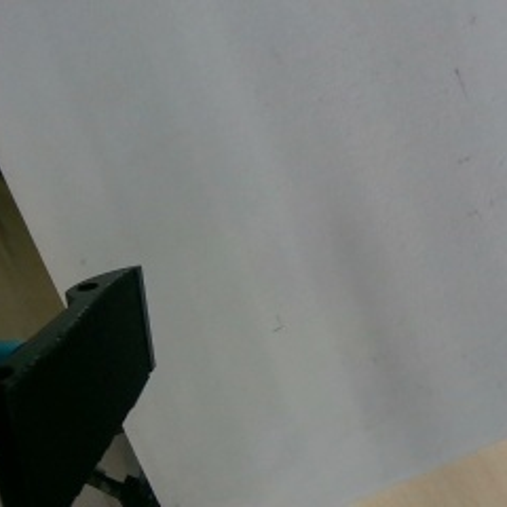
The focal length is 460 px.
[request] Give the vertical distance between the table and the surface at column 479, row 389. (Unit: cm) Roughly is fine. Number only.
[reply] 0
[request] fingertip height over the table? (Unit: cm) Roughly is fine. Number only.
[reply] 13
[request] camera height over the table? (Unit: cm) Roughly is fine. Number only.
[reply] 24
